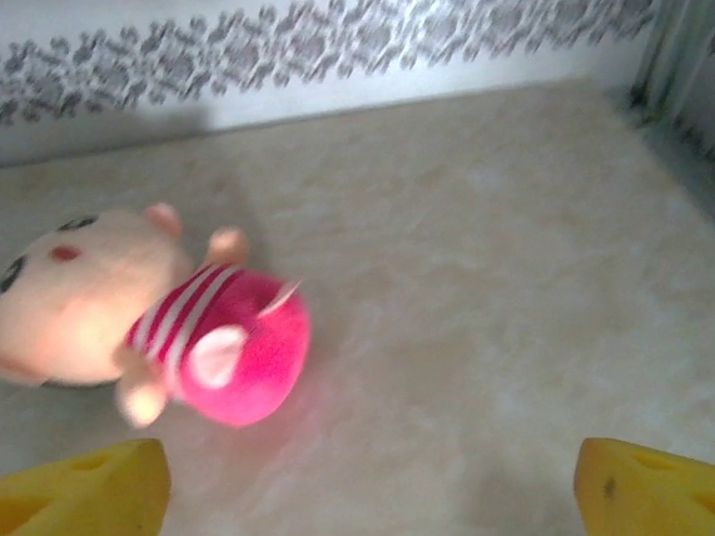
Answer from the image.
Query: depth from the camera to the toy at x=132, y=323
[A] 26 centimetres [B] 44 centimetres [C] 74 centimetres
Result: [A]
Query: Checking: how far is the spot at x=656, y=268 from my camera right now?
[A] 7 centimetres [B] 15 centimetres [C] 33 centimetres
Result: [C]
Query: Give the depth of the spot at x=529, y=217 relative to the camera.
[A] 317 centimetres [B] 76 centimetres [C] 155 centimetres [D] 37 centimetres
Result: [D]
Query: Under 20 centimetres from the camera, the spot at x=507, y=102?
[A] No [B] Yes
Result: [A]
